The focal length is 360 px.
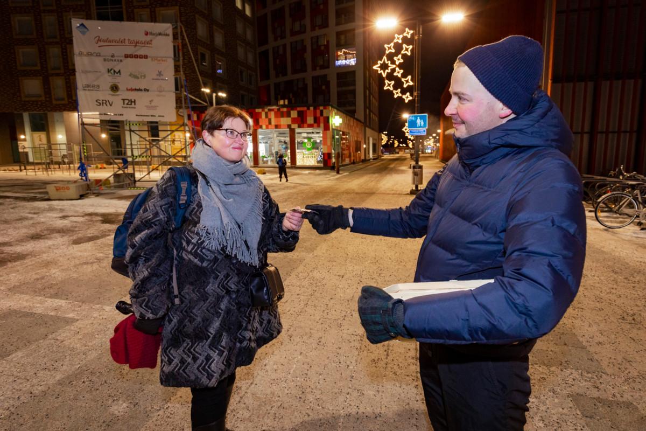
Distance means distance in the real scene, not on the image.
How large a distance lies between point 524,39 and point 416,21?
12572mm

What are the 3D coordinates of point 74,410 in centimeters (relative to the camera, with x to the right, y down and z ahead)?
(-173, 135, 246)

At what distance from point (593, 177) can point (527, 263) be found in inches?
477

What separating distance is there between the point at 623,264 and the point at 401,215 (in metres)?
5.23

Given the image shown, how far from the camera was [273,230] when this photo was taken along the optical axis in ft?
7.73

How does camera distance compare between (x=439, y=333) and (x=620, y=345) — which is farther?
(x=620, y=345)

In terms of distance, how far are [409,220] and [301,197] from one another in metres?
10.4

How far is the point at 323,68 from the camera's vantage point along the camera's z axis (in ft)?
148

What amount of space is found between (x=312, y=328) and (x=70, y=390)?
2.02 metres

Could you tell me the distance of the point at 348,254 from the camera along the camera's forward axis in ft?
20.4

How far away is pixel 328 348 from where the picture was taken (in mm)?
3227

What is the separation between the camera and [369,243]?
6.86 metres

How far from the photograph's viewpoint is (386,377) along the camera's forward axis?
2.83 m

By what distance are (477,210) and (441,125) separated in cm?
4654

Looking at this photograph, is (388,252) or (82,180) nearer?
(388,252)

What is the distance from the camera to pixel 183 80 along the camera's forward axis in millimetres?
14227

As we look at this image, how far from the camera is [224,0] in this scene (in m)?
38.2

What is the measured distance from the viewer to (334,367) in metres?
2.95

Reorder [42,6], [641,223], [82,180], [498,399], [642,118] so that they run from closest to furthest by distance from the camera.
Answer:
[498,399] → [641,223] → [642,118] → [82,180] → [42,6]

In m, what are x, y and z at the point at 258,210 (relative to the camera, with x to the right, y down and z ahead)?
(-0.39, -0.03, 2.15)

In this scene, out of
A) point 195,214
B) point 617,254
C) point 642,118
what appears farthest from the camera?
point 642,118

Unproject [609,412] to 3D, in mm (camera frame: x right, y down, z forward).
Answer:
(1918, 1316, 2377)

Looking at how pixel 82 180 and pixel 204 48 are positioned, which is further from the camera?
pixel 204 48
